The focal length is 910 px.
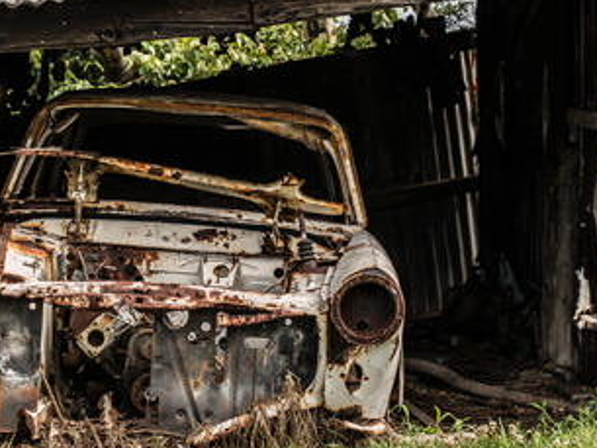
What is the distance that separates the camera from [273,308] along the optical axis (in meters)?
3.69

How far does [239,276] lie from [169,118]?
1013 mm

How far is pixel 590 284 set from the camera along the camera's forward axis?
5.37m

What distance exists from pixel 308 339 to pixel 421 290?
3.85 meters

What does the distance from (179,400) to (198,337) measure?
0.28 meters

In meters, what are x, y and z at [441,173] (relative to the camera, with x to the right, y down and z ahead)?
(1.14, -0.41, 7.55)

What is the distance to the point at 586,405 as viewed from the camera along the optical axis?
4.49 meters

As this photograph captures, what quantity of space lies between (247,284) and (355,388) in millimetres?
934

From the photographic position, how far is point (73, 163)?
451cm

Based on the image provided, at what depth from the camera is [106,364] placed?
13.7 feet

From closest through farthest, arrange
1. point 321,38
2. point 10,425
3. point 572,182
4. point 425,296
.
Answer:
point 10,425
point 572,182
point 425,296
point 321,38

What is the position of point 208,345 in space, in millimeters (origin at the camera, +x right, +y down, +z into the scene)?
(-374, 504, 3768)

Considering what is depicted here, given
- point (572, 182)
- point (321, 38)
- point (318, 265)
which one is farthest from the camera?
point (321, 38)

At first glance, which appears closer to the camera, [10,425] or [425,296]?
[10,425]

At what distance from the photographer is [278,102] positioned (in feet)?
16.3

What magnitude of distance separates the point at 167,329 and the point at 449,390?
214 centimetres

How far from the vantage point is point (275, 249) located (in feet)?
14.8

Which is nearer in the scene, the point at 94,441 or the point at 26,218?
the point at 94,441

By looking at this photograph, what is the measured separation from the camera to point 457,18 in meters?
10.9

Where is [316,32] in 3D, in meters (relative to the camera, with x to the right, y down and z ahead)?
(0.20, -2.27, 10.84)

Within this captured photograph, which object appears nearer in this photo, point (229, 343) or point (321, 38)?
point (229, 343)

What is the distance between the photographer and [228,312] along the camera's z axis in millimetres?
3723

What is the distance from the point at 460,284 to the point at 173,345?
13.2ft
